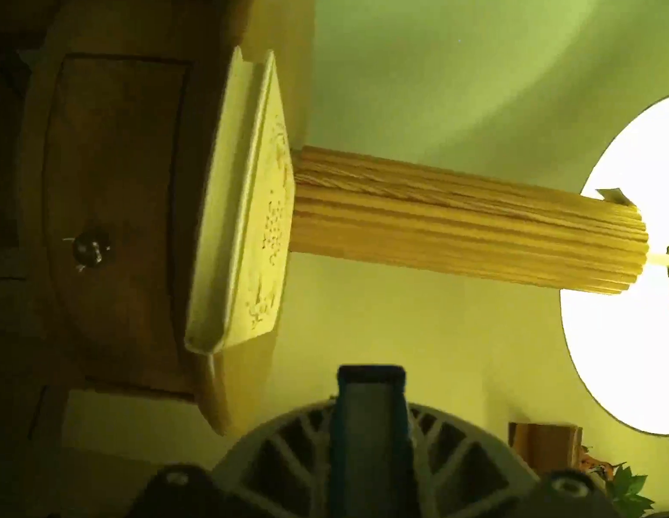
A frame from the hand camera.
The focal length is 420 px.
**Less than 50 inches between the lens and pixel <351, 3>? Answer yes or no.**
Yes.

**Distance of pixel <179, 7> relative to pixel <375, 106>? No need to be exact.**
About 25 inches.

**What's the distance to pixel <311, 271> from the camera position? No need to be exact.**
About 52 inches.

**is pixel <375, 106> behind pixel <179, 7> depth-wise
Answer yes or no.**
Yes.

